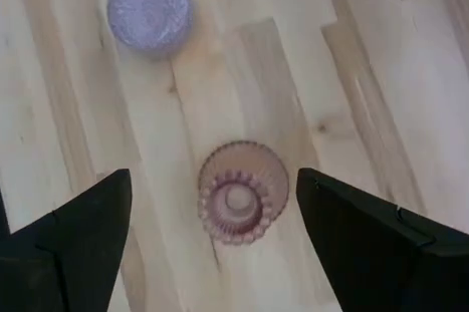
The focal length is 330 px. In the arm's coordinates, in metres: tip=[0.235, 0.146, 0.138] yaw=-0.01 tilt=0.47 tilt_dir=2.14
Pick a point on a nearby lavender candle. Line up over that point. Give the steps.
Nearby lavender candle: at (150, 9)
Spot straight below the gripper: (257, 160)
Error right in the picture: about -0.068 m
Error up in the picture: about 0.106 m
Picture right, in the arm's axes = (cos(yaw), sin(yaw)) = (cos(-0.01), sin(-0.01)) = (1.000, -0.010)
Picture up, in the arm's axes = (-sin(yaw), cos(yaw)) = (0.010, 1.000)
Move = error right * picture right + error up * picture up = -0.068 * (1.000, -0.010) + 0.106 * (0.010, 1.000) = (-0.067, 0.107) m
Target = tip + move = (0.235, 0.146) + (-0.067, 0.107) = (0.168, 0.253) m
Length of the move = sqrt((-0.067)^2 + 0.107^2) = 0.126 m
Lined up to begin with (within 0.02 m)? 0.126 >= 0.02, so no
